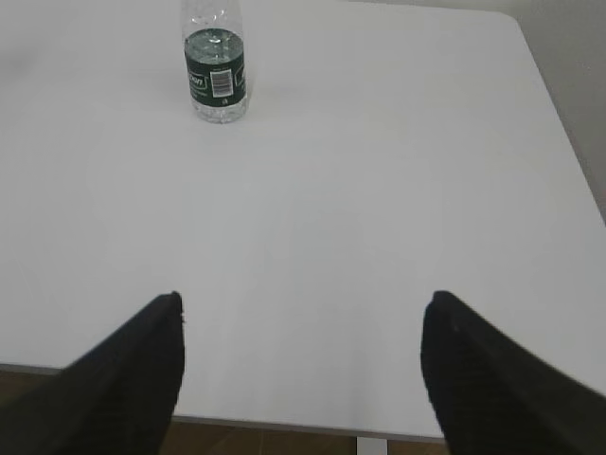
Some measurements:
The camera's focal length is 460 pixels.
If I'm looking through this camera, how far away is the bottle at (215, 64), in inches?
16.4 in
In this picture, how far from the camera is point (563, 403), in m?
0.074 m
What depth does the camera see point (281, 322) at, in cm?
34.1 cm
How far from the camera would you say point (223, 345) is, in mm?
328 mm
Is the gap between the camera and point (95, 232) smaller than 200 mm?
no
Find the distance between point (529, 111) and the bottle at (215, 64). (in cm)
33.7 cm
